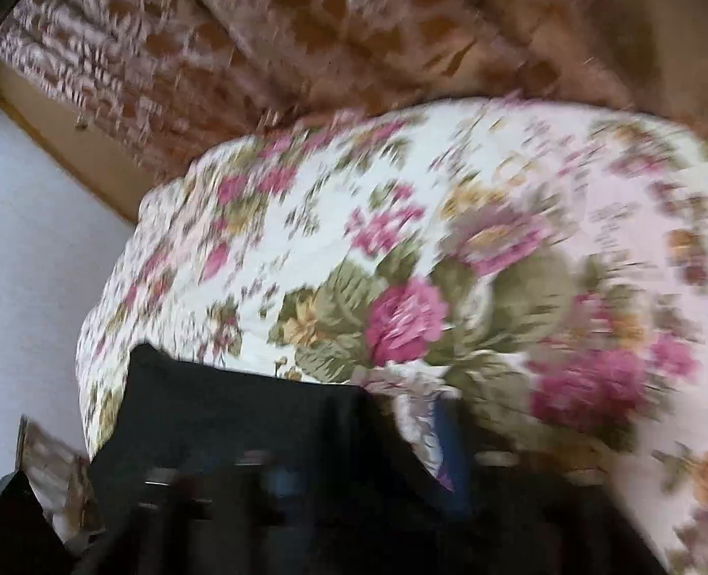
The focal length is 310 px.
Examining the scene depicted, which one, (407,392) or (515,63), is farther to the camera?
(515,63)

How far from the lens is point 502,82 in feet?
0.806

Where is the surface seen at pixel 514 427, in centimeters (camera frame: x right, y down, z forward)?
(6.6, 5.7, 10.8)

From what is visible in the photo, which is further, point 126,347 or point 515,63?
point 126,347

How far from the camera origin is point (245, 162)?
43.7 centimetres

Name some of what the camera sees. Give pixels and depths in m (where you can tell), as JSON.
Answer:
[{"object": "pants", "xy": [253, 419], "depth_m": 0.142}, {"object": "pale wall", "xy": [29, 246]}, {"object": "floral bedspread", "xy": [426, 266], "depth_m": 0.176}]

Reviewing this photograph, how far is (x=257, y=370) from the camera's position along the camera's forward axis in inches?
7.71

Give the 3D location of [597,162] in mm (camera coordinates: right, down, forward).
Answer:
(157, -88, 149)

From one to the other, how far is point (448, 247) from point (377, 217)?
6.4 cm

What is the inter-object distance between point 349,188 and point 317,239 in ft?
0.181

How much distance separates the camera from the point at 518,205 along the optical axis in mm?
165

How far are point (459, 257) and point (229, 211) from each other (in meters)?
0.313

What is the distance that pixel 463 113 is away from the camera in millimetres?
246

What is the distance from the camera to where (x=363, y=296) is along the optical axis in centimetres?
18.6

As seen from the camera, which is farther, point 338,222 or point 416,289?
point 338,222

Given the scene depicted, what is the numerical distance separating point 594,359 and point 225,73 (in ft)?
1.615

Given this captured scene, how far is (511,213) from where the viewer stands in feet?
0.541

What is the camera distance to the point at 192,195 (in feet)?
1.720
